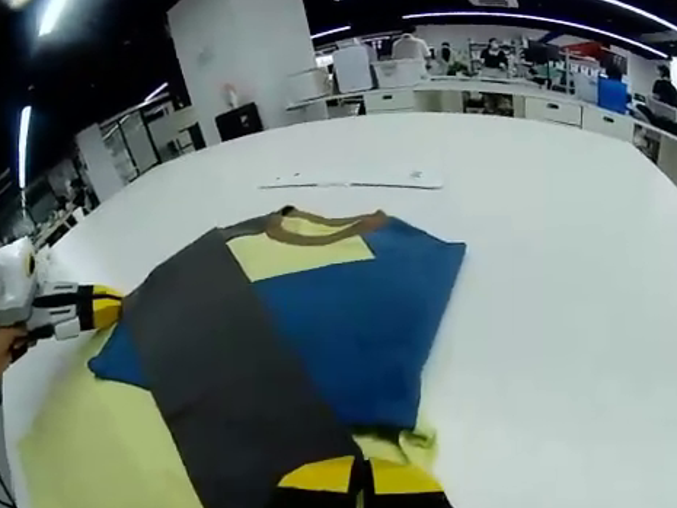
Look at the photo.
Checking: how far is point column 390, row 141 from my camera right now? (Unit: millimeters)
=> 580 millimeters.
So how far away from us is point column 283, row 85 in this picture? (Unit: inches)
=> 103.2 inches.
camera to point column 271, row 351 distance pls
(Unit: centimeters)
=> 18.5 centimeters.
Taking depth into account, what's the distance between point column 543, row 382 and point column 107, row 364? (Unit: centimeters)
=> 34.1 centimeters.
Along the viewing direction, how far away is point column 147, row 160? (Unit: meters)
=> 5.307 meters.
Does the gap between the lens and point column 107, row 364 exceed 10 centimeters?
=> Yes.
